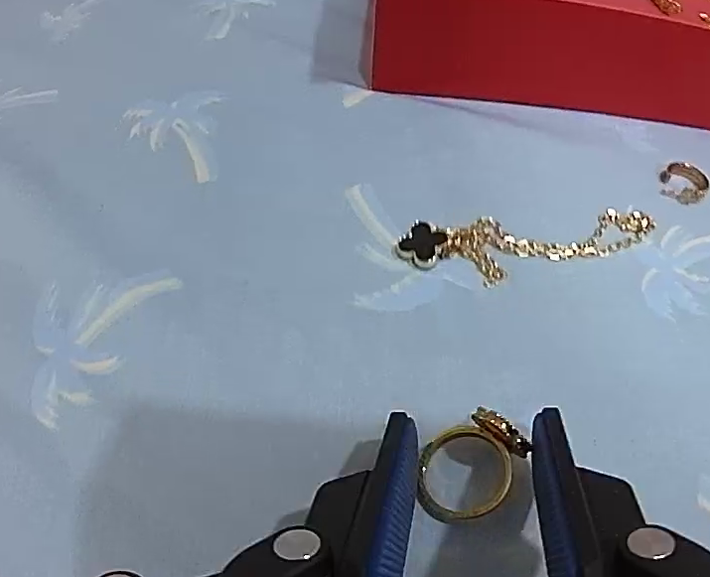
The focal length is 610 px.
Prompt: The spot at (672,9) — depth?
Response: Approximately 10.7 inches

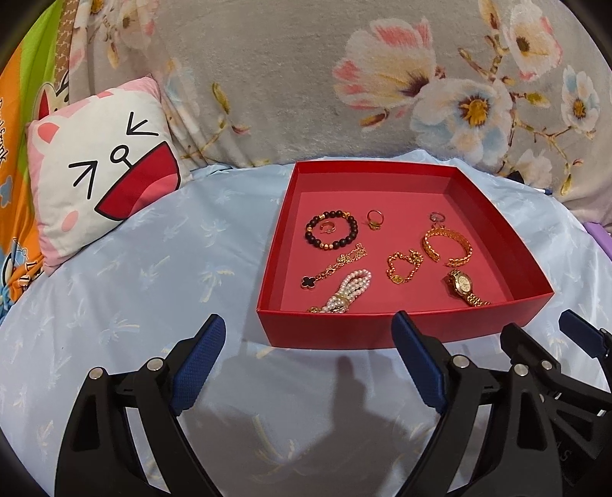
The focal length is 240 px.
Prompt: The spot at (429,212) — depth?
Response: Approximately 11.2 inches

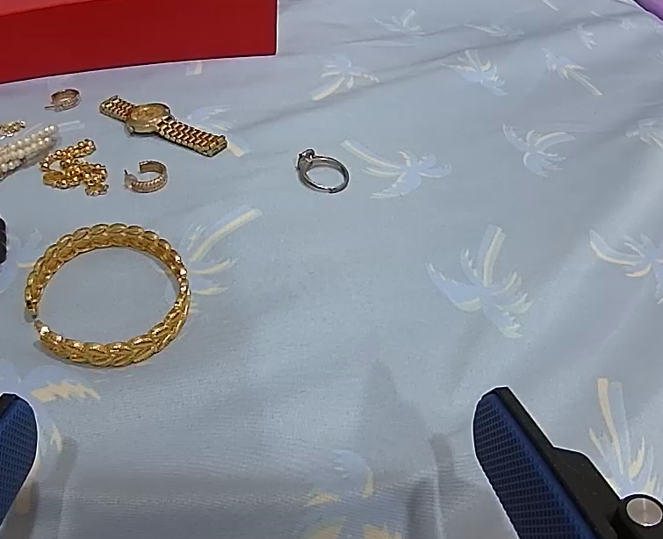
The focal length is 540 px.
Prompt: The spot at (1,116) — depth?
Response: Approximately 10.1 inches

